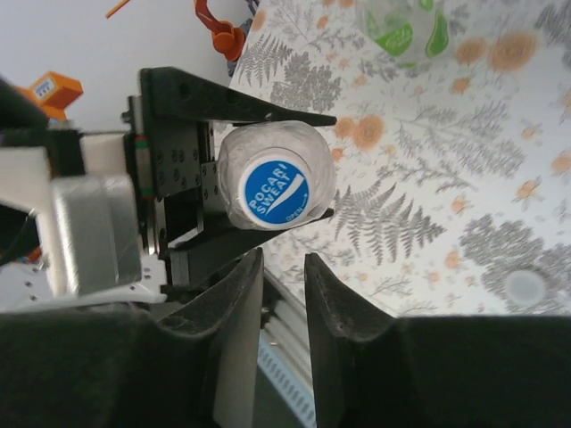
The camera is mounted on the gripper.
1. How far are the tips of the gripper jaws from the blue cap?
Close to 0.034 m.
